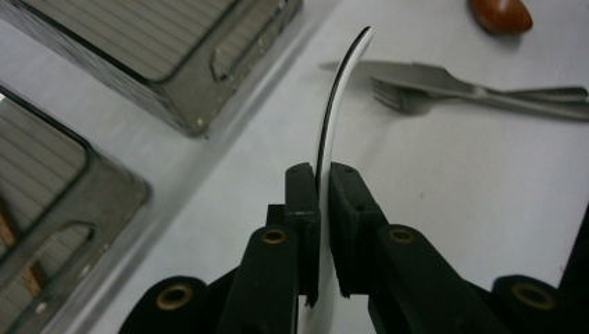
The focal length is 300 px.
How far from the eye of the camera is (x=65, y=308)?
0.184m

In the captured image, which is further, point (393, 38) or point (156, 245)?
point (393, 38)

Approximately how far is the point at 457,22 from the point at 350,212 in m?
0.260

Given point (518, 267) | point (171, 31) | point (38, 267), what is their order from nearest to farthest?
point (38, 267) → point (518, 267) → point (171, 31)

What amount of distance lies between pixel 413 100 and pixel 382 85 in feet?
0.100

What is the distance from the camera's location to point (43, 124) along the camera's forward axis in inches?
8.33

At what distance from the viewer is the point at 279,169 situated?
8.50 inches

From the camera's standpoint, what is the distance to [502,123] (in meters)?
0.236

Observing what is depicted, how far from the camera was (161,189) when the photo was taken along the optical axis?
20.7 cm

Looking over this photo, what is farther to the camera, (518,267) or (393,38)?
(393,38)

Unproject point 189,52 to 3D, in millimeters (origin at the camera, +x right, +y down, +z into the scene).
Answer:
(-52, -57, 149)

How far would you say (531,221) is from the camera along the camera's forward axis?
216 millimetres

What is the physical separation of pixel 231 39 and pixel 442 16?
0.194 metres

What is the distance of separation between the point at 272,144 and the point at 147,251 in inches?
4.35

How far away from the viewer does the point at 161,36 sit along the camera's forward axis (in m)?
0.236

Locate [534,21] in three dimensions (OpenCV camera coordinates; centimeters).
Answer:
(21.1, -12.9, 26.4)

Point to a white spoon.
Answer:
[338, 98]

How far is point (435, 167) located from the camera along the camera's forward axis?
0.223 m
